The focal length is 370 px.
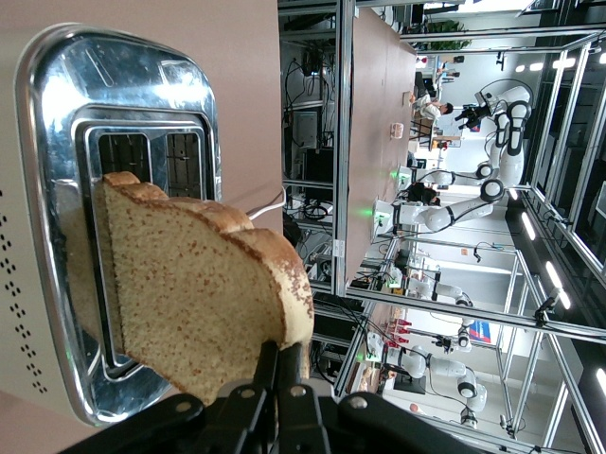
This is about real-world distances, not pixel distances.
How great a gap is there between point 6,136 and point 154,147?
7.9cm

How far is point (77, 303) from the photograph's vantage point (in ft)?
0.637

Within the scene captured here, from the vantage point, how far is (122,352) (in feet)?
0.736

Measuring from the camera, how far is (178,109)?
0.246 meters

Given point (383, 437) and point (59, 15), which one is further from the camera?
point (59, 15)

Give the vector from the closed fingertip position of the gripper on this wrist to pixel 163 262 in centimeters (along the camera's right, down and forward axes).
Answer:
(-5.8, -4.3, 1.3)

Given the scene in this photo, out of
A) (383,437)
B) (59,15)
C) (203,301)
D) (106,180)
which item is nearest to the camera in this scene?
(383,437)

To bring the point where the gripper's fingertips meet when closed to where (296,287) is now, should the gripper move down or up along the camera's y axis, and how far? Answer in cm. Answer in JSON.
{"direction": "up", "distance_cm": 3.6}

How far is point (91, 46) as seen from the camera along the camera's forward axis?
0.182 meters

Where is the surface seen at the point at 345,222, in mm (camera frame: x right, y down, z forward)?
(165, -24, 1527)

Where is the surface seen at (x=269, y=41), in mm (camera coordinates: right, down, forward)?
(-71, -370, 719)

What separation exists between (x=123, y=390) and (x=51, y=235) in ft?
0.369

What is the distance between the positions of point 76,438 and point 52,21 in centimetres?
43.7

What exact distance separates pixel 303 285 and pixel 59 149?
0.436ft

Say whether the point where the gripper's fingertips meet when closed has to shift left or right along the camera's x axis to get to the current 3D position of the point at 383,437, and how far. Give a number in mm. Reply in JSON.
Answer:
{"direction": "right", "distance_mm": 31}

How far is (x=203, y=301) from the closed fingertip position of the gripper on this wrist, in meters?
0.045

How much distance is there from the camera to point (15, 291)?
0.631 feet

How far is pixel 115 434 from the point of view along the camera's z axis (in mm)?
96

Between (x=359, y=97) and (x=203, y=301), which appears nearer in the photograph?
(x=203, y=301)

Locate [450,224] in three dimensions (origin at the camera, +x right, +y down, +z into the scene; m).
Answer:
(0.772, -0.021, 1.949)

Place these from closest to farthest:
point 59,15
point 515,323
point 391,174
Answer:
point 59,15 → point 515,323 → point 391,174

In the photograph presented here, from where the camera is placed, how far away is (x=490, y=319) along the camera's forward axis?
57.65 inches

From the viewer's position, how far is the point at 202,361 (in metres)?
0.173

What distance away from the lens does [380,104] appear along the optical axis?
6.176 feet

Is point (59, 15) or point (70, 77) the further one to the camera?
point (59, 15)

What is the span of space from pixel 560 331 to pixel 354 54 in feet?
4.211

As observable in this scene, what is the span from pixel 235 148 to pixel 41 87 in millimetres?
493
